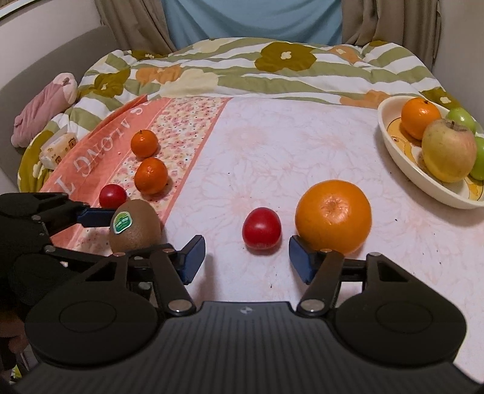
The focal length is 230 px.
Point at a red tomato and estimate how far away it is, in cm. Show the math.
Location: (261, 229)
Edges: (261, 207), (261, 249)
Apparent size = 249 - 207 = 42 px
Actual size ≈ 3.3 cm
Depth = focal length · actual size / apparent size = 230 · 3.3 / 42 = 18.1 cm
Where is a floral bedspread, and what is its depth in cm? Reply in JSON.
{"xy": [222, 67], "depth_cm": 85.8}
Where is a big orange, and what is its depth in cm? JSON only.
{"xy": [333, 214], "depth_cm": 14.3}
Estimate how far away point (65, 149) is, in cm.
59.3
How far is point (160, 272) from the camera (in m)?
0.076
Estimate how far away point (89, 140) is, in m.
0.257
